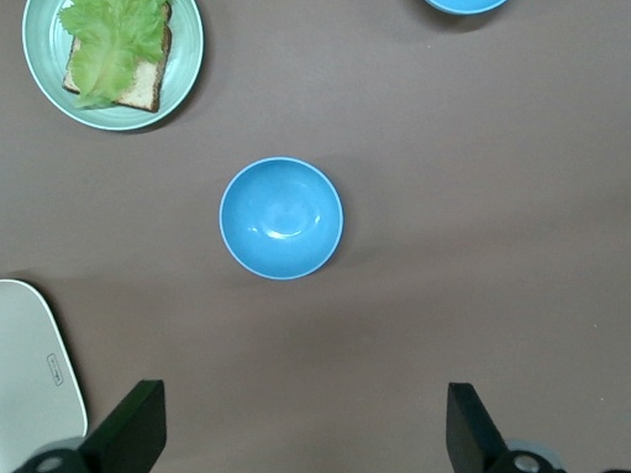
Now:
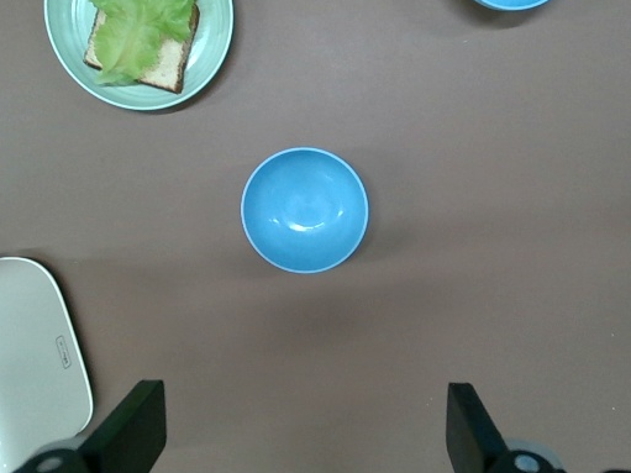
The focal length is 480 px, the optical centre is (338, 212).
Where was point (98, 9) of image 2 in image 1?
[73, 36]
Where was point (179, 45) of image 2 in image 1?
[153, 66]
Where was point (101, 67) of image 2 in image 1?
[79, 91]
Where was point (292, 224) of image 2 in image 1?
[271, 232]
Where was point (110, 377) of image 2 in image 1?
[103, 392]
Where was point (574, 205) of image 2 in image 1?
[547, 199]
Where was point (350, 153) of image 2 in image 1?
[324, 161]
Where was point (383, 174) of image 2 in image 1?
[358, 179]
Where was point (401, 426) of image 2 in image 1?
[392, 427]
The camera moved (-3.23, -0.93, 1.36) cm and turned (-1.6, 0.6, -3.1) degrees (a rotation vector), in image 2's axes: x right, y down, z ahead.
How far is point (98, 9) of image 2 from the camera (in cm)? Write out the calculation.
Same point in image 1: (73, 36)
Lens distortion: small
With the camera's turn undone = (73, 36) rotated by (1.6, -0.6, 3.1) degrees = (74, 5)
Shift in x = 74 - 98 = -24 px
Pixels from centre = 74 - 338 = -264 px
Depth = (focal length * move right - pixels from centre * move ahead) / shift = (480 * (-3.23) - (-264) * 1.36) / (-24) = (-1550.4 - (-359.04)) / (-24) = -1191.36 / (-24) = 49.6 cm
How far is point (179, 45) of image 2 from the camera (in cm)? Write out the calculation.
Same point in image 1: (153, 66)
Lens distortion: small
With the camera's turn undone = (153, 66) rotated by (1.6, -0.6, 3.1) degrees = (154, 41)
Shift in x = 154 - 179 = -25 px
Pixels from centre = 154 - 338 = -184 px
Depth = (focal length * move right - pixels from centre * move ahead) / shift = (480 * (-3.23) - (-184) * 1.36) / (-25) = (-1550.4 - (-250.24)) / (-25) = -1300.16 / (-25) = 52.0 cm
